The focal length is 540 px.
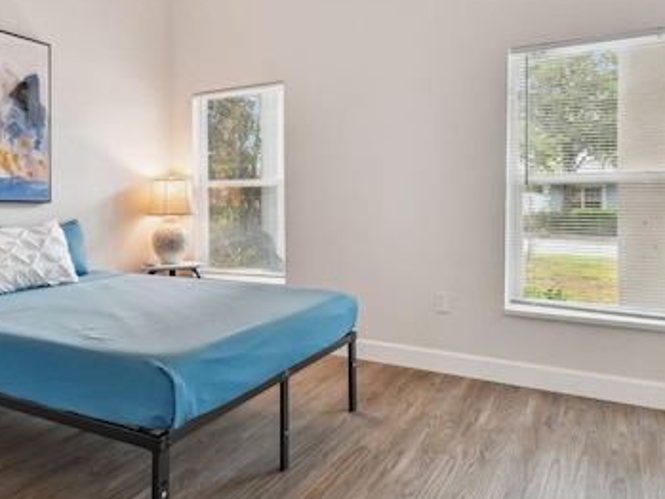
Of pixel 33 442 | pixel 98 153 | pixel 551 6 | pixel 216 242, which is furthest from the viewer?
pixel 216 242

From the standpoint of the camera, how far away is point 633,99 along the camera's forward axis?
3095 mm

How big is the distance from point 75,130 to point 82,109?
0.57 ft

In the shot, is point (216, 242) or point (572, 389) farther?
point (216, 242)

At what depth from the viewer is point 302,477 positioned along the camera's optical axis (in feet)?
7.42

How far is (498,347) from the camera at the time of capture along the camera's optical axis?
3485 mm

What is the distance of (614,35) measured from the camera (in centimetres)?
305

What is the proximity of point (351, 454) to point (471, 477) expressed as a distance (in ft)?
1.59

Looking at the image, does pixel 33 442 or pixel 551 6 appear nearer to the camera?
pixel 33 442

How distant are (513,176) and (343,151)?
1109mm

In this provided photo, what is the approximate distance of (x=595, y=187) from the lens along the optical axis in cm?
325

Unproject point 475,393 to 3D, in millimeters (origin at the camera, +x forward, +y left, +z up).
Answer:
(3296, -776, -789)

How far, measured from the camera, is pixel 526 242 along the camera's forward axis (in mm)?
3443

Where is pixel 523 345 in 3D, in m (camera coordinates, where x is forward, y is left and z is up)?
(3.43, -1.08, -0.54)

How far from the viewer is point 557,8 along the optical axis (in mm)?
3166

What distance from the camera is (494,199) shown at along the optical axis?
341 centimetres

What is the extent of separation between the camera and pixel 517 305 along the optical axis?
3479 mm

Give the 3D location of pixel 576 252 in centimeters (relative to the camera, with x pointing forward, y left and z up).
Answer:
(333, -136, 1)

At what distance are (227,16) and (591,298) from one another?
10.5 feet

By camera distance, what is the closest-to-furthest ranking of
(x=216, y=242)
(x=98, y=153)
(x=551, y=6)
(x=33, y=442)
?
(x=33, y=442) < (x=551, y=6) < (x=98, y=153) < (x=216, y=242)

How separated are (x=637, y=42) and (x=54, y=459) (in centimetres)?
354

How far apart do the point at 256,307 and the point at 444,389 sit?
1427mm
